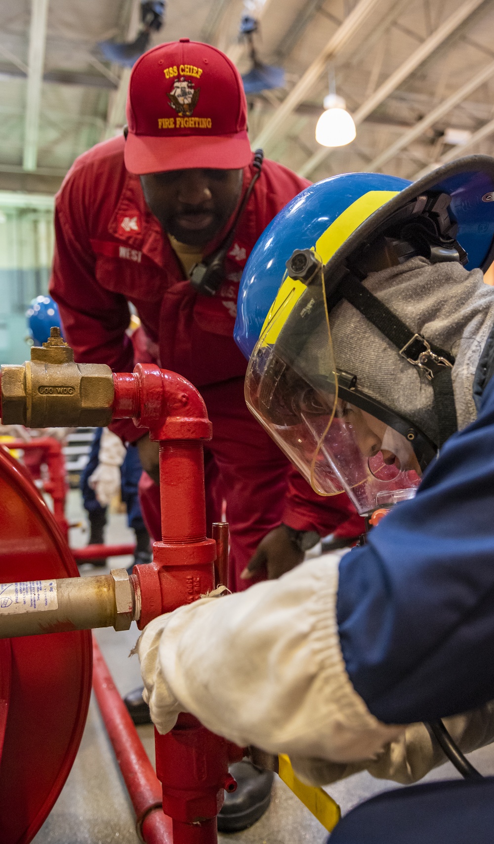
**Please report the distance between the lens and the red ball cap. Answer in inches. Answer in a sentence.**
It's 44.5in away.

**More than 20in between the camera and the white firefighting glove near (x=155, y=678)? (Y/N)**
Y

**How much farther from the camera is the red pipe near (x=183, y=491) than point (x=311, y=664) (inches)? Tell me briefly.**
Estimated 9.8in.

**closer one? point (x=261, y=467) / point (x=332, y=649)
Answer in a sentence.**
Point (x=332, y=649) is closer to the camera.

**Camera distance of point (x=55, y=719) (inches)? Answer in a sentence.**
I'd estimate 36.2in.

